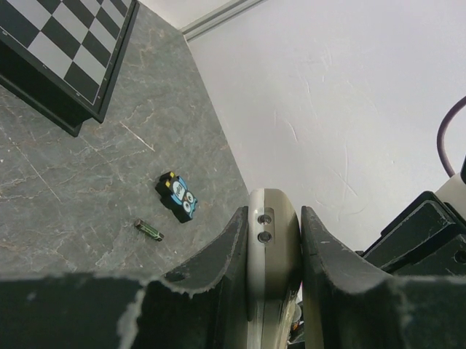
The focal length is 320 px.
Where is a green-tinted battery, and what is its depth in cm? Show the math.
Position in the image: (149, 230)
Edges: (135, 221), (162, 240)
Span in pixels = sqrt((162 - 135)**2 + (240 - 221)**2) = 33 px
Real span ~ 4.3 cm
Distance = focal length * real span / span in pixels = 320 * 4.3 / 33 = 41.7 cm
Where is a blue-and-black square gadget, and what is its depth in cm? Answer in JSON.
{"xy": [178, 196], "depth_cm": 45.6}
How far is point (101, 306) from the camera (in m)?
0.03
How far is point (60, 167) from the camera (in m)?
0.31
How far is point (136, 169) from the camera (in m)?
0.42
